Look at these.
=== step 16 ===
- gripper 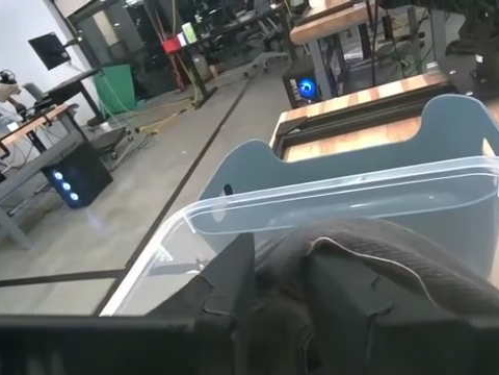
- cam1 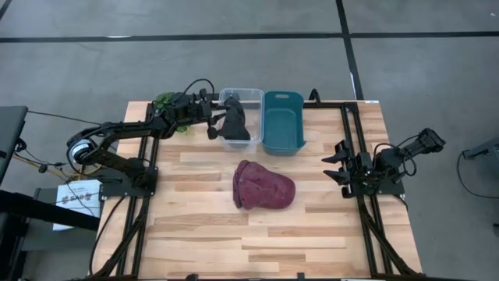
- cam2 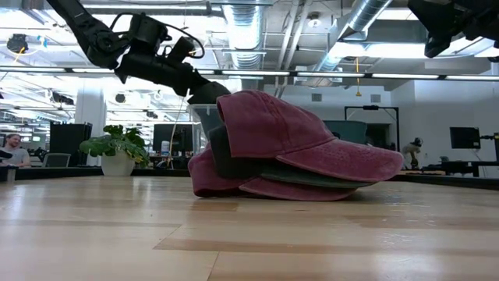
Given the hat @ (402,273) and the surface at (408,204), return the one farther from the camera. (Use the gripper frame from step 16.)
The surface at (408,204).
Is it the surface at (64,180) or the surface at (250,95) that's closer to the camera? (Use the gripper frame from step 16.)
The surface at (64,180).
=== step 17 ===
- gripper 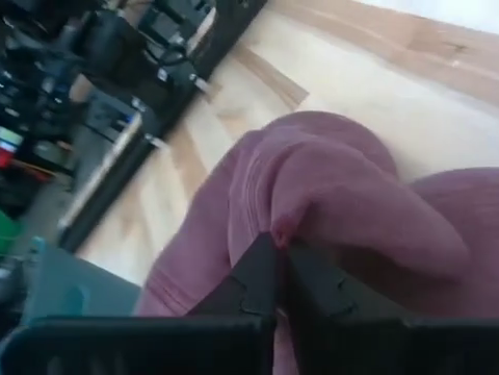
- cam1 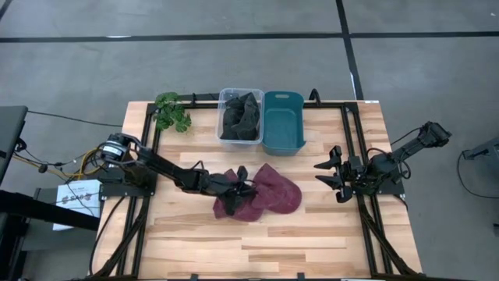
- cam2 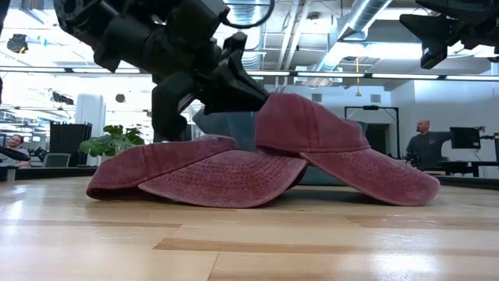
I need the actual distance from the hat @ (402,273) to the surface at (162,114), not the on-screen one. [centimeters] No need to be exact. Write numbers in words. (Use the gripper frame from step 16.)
Four hundred seventy-four centimetres.
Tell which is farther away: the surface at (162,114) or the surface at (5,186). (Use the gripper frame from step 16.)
The surface at (162,114).
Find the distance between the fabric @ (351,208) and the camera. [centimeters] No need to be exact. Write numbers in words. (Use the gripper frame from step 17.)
Eleven centimetres.
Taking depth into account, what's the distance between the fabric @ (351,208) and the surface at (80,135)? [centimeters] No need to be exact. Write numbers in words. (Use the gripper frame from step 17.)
Five hundred four centimetres.
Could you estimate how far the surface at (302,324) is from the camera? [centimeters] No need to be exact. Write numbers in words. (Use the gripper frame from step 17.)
Eight centimetres.
